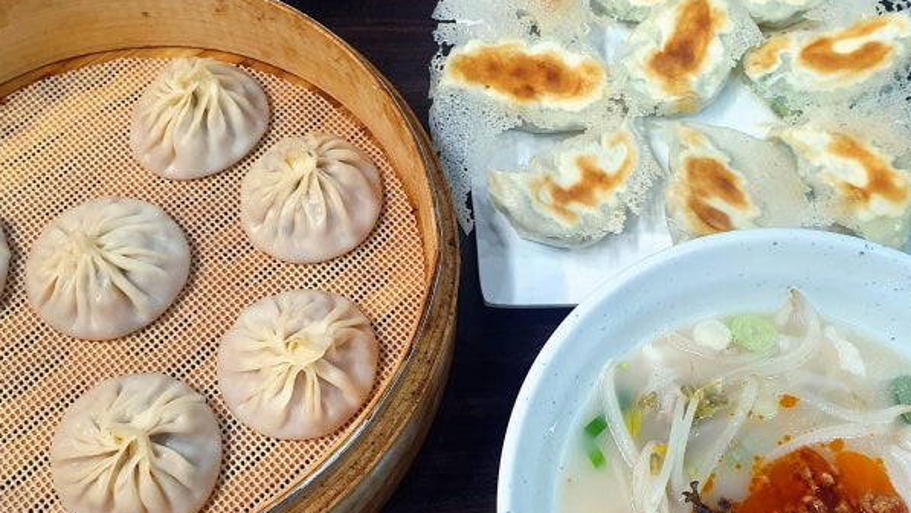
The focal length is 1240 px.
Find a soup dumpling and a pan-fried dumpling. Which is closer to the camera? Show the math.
Soup dumpling: at (136, 457), depth ≈ 42.6 cm
Pan-fried dumpling: at (862, 183), depth ≈ 50.9 cm
Depths: 42.6 < 50.9
Closer to the camera: soup dumpling
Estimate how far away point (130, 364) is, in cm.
46.5
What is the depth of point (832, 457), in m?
0.425
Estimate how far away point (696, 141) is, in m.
0.523
